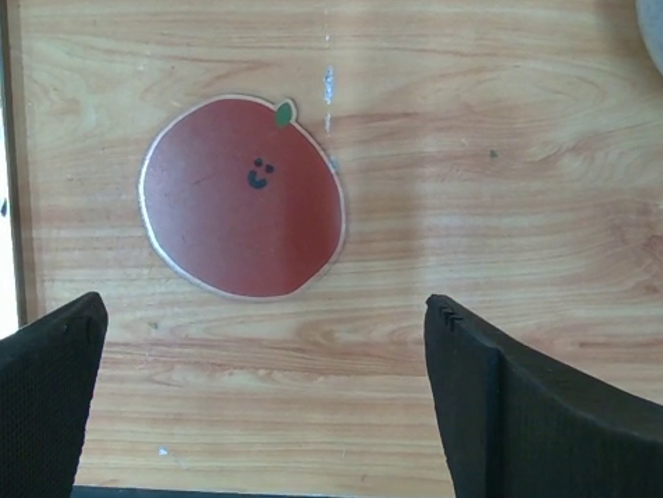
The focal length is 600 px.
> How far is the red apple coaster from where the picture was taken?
Around 248 mm.
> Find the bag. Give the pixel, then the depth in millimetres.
I can't see the bag here.
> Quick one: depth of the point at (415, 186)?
Close to 247 mm.
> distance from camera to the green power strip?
I don't see a green power strip.
